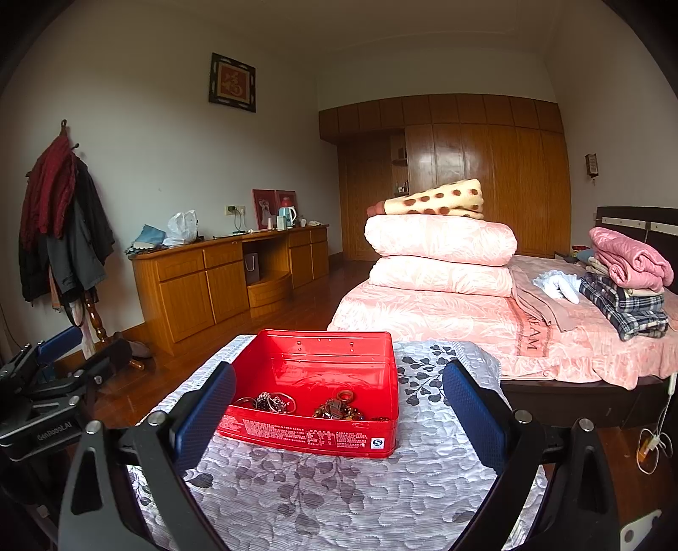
measured distance the surface at (533, 324) to the surface at (551, 193) - 3.04 m
sensor-to-surface at (271, 116) distance - 2.62 m
depth reading for the surface at (180, 314) - 1.50 m
